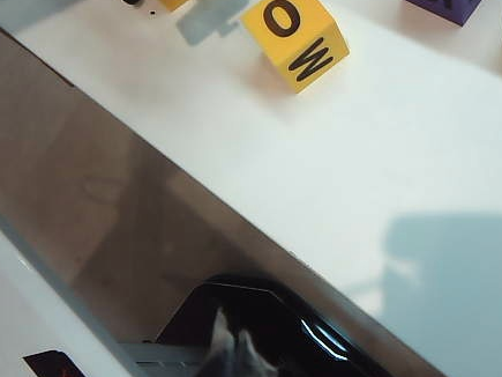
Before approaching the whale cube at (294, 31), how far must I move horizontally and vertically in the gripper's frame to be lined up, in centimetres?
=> It's 1.1 centimeters right and 3.7 centimeters down.
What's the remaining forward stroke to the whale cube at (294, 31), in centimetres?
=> Something like 28.1 centimeters.
